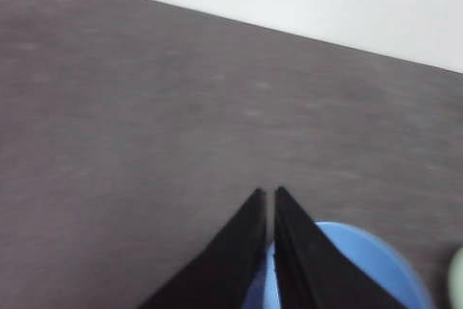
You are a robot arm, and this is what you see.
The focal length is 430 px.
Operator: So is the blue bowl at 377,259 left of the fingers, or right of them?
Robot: right
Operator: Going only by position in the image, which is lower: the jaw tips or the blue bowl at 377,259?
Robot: the blue bowl at 377,259
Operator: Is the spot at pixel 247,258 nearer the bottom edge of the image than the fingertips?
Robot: yes
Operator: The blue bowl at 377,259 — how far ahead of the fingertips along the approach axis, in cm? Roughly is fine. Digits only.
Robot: 20
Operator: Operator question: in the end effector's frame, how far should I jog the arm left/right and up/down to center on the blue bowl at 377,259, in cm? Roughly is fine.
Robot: right by 9, then down by 19
